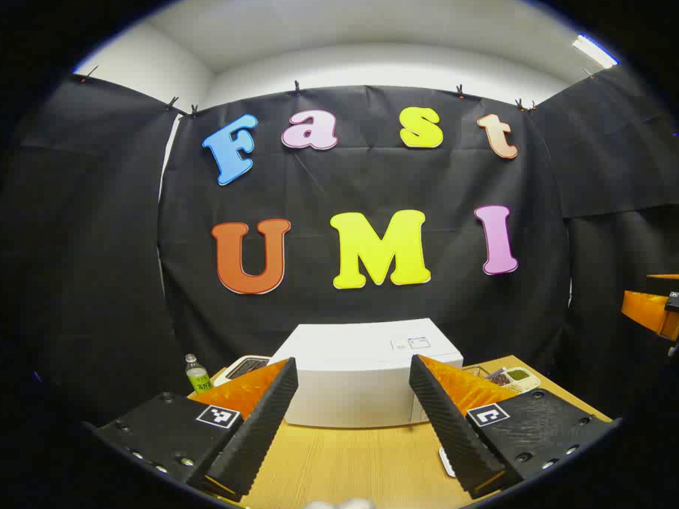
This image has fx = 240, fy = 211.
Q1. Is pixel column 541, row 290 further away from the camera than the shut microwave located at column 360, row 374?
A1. Yes.

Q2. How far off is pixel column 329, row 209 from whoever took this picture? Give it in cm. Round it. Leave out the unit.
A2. 83

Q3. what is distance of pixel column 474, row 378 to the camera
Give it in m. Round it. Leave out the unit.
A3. 0.10

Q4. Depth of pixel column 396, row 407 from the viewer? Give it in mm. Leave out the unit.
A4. 393

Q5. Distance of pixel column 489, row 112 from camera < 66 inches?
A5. Yes.

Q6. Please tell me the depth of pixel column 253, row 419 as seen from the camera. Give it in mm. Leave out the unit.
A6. 69

